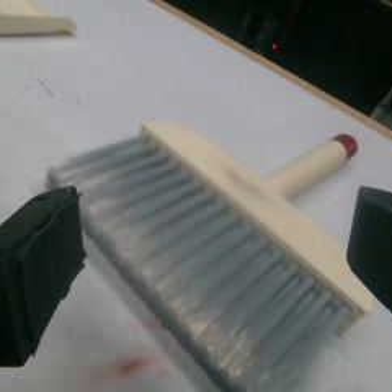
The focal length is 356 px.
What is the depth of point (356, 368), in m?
0.165
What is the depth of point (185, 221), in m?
0.178
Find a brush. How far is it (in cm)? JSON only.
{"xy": [225, 237], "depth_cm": 17.8}
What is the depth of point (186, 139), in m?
0.221
